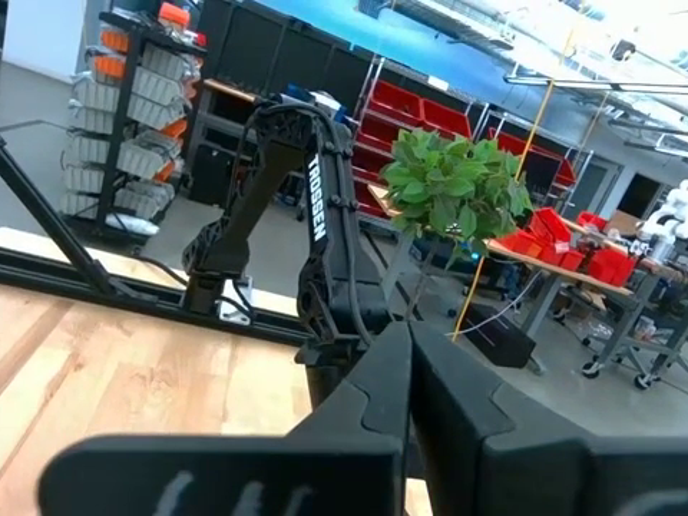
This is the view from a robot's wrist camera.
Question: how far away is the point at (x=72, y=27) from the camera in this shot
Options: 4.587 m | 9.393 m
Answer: 4.587 m

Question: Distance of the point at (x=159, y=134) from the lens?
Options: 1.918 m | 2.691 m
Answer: 2.691 m

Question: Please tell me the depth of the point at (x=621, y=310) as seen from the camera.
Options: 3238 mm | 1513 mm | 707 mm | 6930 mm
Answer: 3238 mm

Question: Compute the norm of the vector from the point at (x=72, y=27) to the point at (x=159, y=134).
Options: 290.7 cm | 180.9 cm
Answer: 290.7 cm

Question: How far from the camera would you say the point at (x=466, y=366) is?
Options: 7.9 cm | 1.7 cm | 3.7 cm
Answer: 7.9 cm

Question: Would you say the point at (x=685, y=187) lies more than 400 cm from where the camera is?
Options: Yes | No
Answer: No

